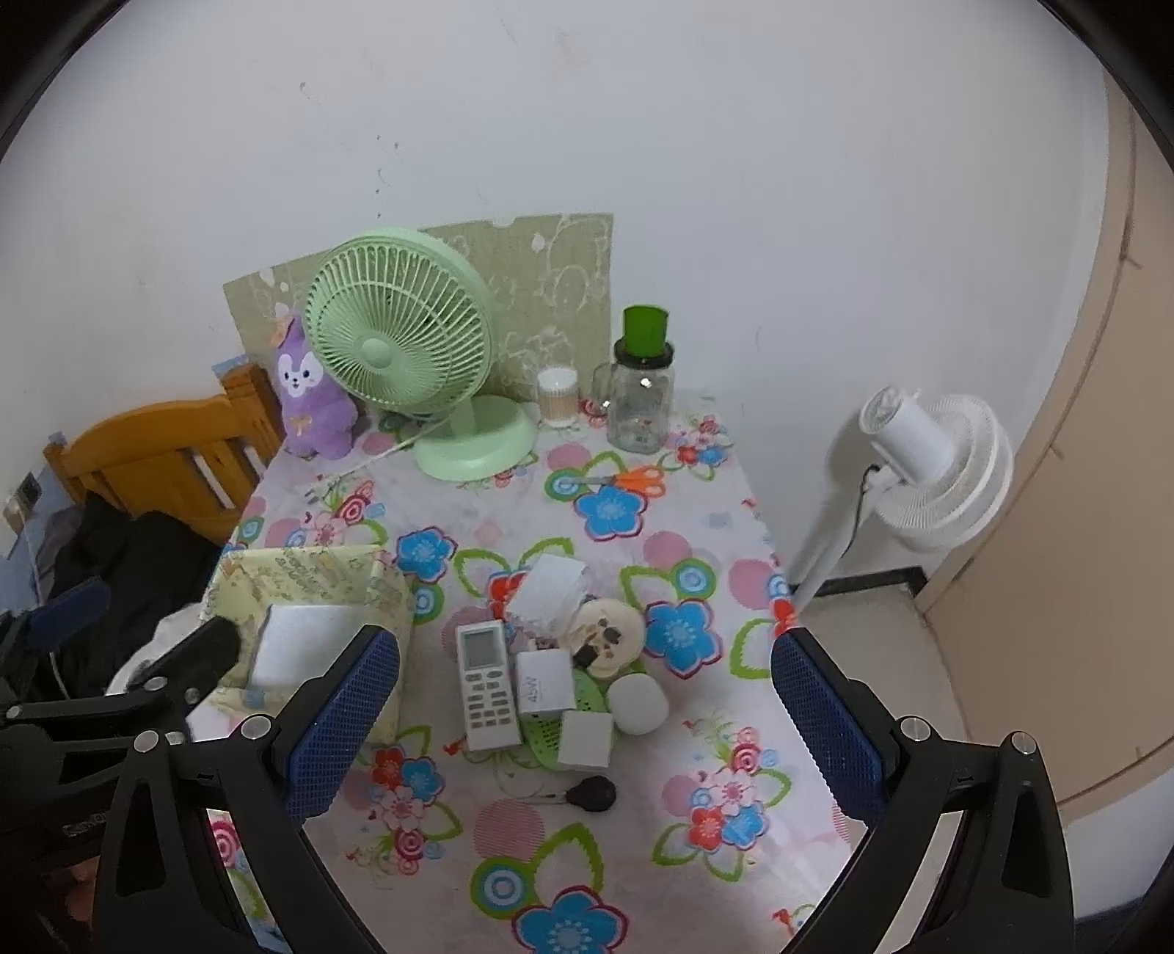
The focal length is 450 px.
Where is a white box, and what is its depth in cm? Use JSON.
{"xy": [548, 587], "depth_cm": 41.8}
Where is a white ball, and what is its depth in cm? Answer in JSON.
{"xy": [640, 704], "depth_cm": 35.2}
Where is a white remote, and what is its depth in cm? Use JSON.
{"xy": [486, 686], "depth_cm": 36.0}
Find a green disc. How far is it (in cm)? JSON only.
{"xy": [546, 731], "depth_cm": 34.3}
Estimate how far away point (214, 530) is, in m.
0.808
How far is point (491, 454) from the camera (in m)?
0.574
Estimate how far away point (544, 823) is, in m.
0.293
